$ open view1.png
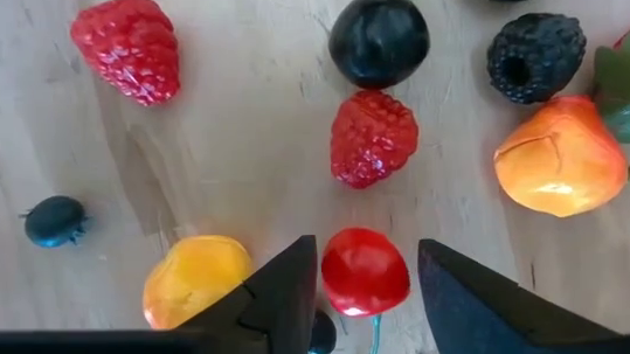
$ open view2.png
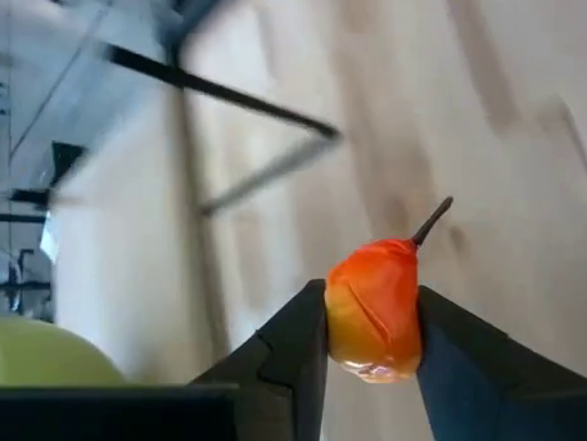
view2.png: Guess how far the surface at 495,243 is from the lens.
Approximately 24.0 centimeters.
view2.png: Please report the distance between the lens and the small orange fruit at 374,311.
Roughly 8.8 centimeters.
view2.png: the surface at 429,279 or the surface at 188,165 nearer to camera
The surface at 188,165, I think.
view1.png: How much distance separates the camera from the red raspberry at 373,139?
I'd estimate 9.5 centimeters.
